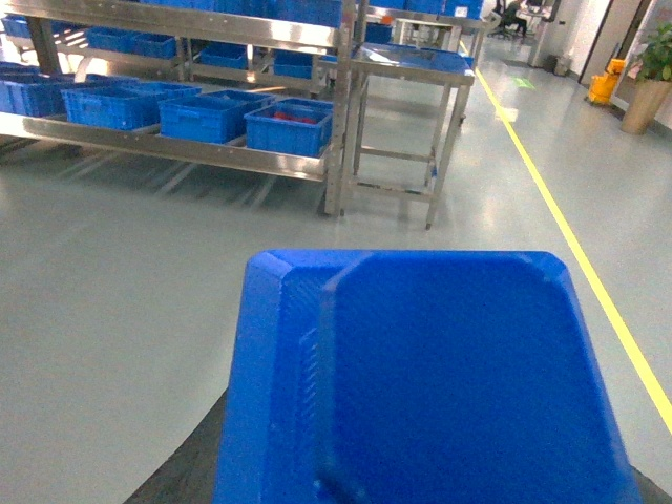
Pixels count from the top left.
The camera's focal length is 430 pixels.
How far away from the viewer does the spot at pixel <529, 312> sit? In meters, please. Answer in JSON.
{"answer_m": 0.06}
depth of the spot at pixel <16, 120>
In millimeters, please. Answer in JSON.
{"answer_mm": 2050}
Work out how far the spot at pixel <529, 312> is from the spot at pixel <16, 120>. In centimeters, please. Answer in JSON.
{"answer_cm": 266}
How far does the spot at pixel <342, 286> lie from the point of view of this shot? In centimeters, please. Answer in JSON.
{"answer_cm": 6}
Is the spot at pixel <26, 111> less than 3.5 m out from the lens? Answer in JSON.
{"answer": true}
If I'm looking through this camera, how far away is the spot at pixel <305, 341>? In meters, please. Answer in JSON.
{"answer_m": 0.07}
